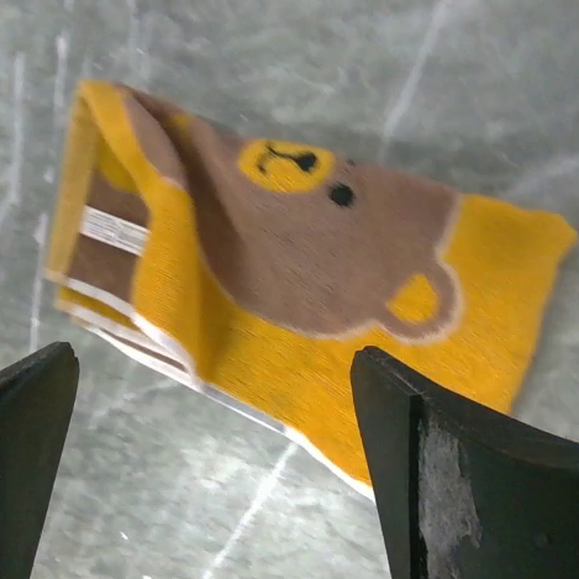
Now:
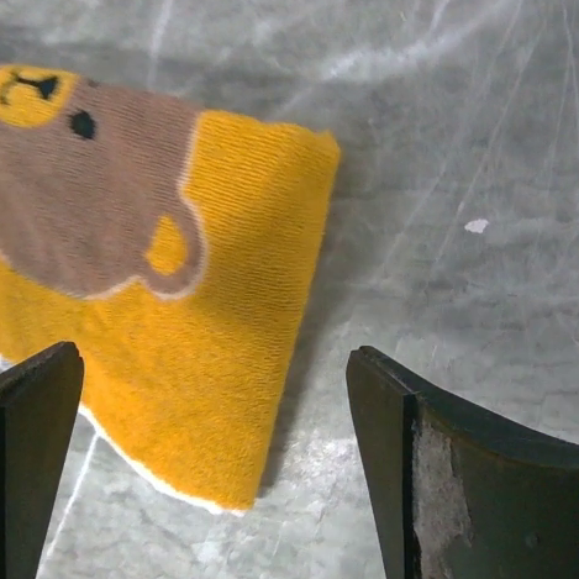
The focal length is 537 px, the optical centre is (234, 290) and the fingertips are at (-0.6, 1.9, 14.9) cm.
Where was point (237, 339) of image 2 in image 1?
[480, 379]
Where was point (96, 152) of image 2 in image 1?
[352, 218]
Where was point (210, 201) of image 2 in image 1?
[467, 266]
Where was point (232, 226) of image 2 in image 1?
[485, 287]
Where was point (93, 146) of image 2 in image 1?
[349, 213]
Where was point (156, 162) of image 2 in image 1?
[415, 231]
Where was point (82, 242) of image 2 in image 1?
[323, 290]
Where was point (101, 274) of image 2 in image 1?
[340, 318]
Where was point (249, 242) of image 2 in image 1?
[499, 301]
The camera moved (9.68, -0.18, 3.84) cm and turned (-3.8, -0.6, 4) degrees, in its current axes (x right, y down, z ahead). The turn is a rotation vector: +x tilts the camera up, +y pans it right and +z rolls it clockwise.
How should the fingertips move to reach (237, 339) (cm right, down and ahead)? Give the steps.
In image 1: (480, 379)
Lens distortion: small
Corrected for the turn = (480, 379) rotated by (3.8, 0.6, -4) degrees = (489, 326)
Shift in x = 489 - 237 = 252 px
Pixels from centre = 489 - 234 = 255 px
Depth = (focal length × move right - pixels from centre × move ahead) / shift = (537 × 9.68 - 255 × 3.84) / 252 = (5198.16 - 979.2) / 252 = 4218.96 / 252 = 16.7 cm
Right of the camera = (x - centre x) × depth / focal length = (237 - 234) × 16.7 / 537 = 0.1 cm
Down from the camera = (y - centre y) × depth / focal length = (339 - 290) × 16.7 / 537 = 1.5 cm
From the fingertips = (right, down, depth) - fingertips = (0.1, 1.5, 16.7) - (-0.6, 1.9, 14.9) = (0.7, -0.4, 1.8) cm
If I closed now, would that point be between the fingertips? maybe
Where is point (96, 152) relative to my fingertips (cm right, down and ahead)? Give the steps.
In image 1: (352, 218)
Lens distortion: small
Corrected for the turn = (352, 218) rotated by (3.8, 0.6, -4) degrees = (353, 173)
Shift in x = 353 - 96 = 257 px
Pixels from centre = 353 - 234 = 119 px
Depth = (focal length × move right - pixels from centre × move ahead) / shift = (537 × 9.68 - 119 × 3.84) / 257 = (5198.16 - 456.96) / 257 = 4741.2 / 257 = 18.4 cm
Right of the camera = (x - centre x) × depth / focal length = (96 - 234) × 18.4 / 537 = -4.7 cm
Down from the camera = (y - centre y) × depth / focal length = (152 - 290) × 18.4 / 537 = -4.7 cm
From the fingertips = (right, down, depth) - fingertips = (-4.7, -4.7, 18.4) - (-0.6, 1.9, 14.9) = (-4.1, -6.6, 3.5) cm
If I closed now, would that point be between the fingertips? no
